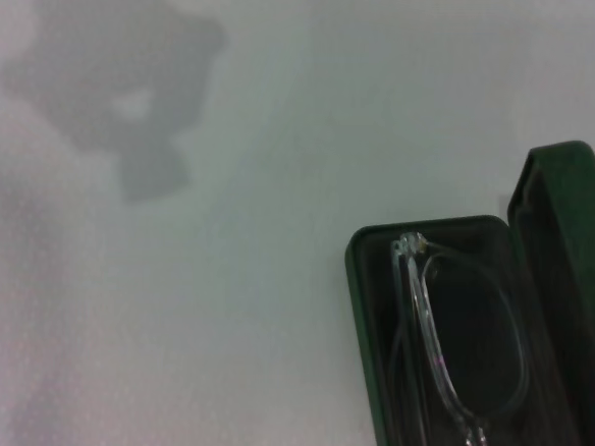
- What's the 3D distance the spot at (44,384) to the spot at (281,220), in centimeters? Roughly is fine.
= 11
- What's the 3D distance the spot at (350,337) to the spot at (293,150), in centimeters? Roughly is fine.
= 8
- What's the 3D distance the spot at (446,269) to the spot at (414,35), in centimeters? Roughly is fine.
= 12
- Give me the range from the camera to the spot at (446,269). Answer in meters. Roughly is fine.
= 0.24
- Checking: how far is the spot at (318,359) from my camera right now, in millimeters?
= 236
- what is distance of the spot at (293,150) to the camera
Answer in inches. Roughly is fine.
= 10
